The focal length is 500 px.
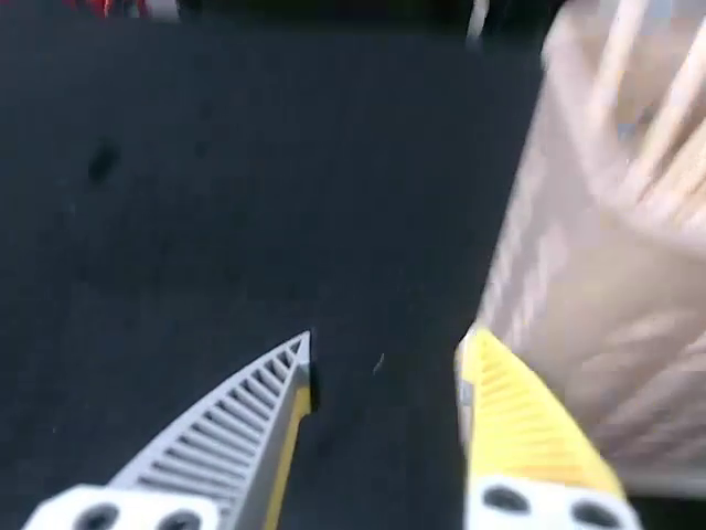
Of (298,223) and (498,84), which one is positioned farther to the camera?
(498,84)

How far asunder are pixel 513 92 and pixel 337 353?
235 mm

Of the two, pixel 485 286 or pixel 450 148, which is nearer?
pixel 485 286

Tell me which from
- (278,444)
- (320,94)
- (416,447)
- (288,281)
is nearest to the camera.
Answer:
(278,444)

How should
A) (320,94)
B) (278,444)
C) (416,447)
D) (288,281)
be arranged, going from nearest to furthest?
(278,444), (416,447), (288,281), (320,94)

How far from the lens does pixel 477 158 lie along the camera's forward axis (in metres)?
0.317

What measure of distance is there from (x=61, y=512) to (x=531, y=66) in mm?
392

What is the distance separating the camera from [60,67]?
1.290 ft

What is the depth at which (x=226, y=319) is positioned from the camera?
0.822 ft

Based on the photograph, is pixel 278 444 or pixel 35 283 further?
pixel 35 283

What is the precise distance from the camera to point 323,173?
31.2cm

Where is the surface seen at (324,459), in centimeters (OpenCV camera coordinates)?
(-0.7, 8.3, 20.8)

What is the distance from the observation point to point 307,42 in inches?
15.59

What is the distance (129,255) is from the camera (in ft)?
0.910

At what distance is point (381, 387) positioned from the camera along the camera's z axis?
0.743ft

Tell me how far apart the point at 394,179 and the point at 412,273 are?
0.235 ft

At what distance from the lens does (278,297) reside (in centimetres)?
25.8

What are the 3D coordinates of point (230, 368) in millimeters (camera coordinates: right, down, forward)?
(-52, 51, 235)

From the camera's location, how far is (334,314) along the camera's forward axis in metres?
0.250

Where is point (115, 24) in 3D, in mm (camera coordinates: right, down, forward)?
(-192, -199, 429)

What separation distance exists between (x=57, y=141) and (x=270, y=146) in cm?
14.4

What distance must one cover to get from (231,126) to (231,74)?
6.1cm

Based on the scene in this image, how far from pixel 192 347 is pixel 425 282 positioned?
0.121m
